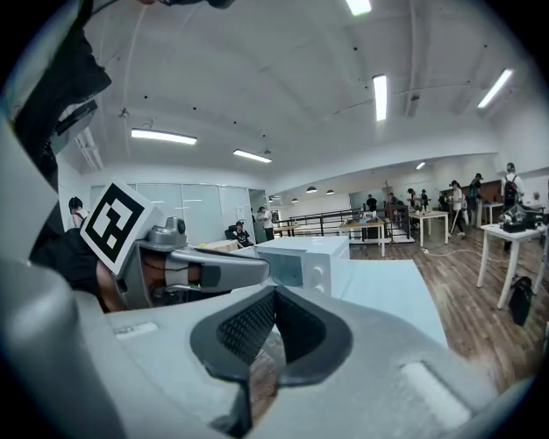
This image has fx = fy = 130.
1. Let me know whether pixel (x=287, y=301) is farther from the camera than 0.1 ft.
yes
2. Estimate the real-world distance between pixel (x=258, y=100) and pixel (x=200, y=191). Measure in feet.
approximately 8.8 ft
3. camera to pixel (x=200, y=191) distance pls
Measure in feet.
approximately 11.1 ft
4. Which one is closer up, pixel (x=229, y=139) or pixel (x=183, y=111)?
pixel (x=183, y=111)
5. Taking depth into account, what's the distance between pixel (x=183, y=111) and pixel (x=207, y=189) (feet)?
approximately 6.8 ft
